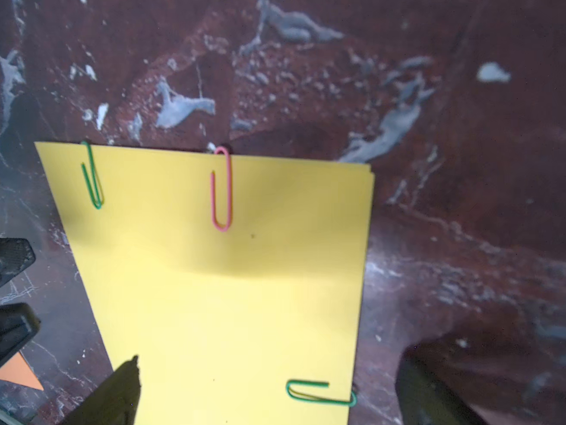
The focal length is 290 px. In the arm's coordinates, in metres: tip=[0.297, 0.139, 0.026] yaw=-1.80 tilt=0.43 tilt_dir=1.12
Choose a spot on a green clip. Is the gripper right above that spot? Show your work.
Green clip: pixel (297, 395)
Where the gripper would land: (290, 334)
Error right in the picture ≈ 0.003 m
Error up in the picture ≈ -0.031 m
Picture right, in the arm's axes = (cos(yaw), sin(yaw)) = (cos(-1.80), sin(-1.80)) = (-0.227, -0.974)
Picture up, in the arm's axes = (-sin(yaw), cos(yaw)) = (0.974, -0.227)
Move = error right · picture right + error up · picture up = 0.003 · (-0.227, -0.974) + (-0.031) · (0.974, -0.227) = (-0.031, 0.004) m
Target = tip + move = (0.297, 0.139) + (-0.031, 0.004) = (0.266, 0.143) m
Length of the move = √((-0.031)² + 0.004²) = 0.031 m
Lined up (within 0.02 m)? 0.031 ≥ 0.02, so no
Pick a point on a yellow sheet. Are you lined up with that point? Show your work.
Yellow sheet: pixel (234, 309)
Where the gripper would land: (290, 334)
Error right in the picture ≈ -0.025 m
Error up in the picture ≈ 0.002 m
Picture right, in the arm's axes = (cos(yaw), sin(yaw)) = (cos(-1.80), sin(-1.80)) = (-0.227, -0.974)
Picture up, in the arm's axes = (-sin(yaw), cos(yaw)) = (0.974, -0.227)
Move = error right · picture right + error up · picture up = -0.025 · (-0.227, -0.974) + 0.002 · (0.974, -0.227) = (0.008, 0.024) m
Target = tip + move = (0.297, 0.139) + (0.008, 0.024) = (0.305, 0.163) m
Length of the move = √(0.008² + 0.024²) = 0.025 m
Lined up (within 0.02 m)? 0.025 ≥ 0.02, so no
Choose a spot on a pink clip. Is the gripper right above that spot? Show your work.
Pink clip: pixel (219, 151)
Where the gripper would land: (290, 334)
Error right in the picture ≈ -0.027 m
Error up in the picture ≈ 0.063 m
Picture right, in the arm's axes = (cos(yaw), sin(yaw)) = (cos(-1.80), sin(-1.80)) = (-0.227, -0.974)
Picture up, in the arm's axes = (-sin(yaw), cos(yaw)) = (0.974, -0.227)
Move = error right · picture right + error up · picture up = -0.027 · (-0.227, -0.974) + 0.063 · (0.974, -0.227) = (0.067, 0.012) m
Target = tip + move = (0.297, 0.139) + (0.067, 0.012) = (0.364, 0.151) m
Length of the move = √(0.067² + 0.012²) = 0.068 m
Lined up (within 0.02 m)? 0.068 ≥ 0.02, so no
